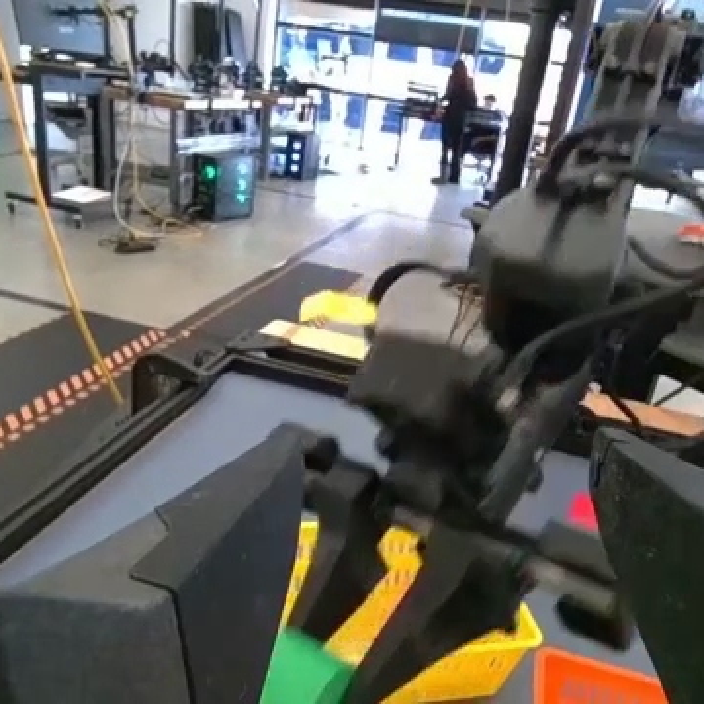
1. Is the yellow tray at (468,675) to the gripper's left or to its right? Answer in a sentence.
Horizontally, the yellow tray at (468,675) is offset from the gripper to the right.
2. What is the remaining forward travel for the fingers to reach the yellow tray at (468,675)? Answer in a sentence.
The remaining forward travel before the fingers are even with the yellow tray at (468,675) is 183 mm.
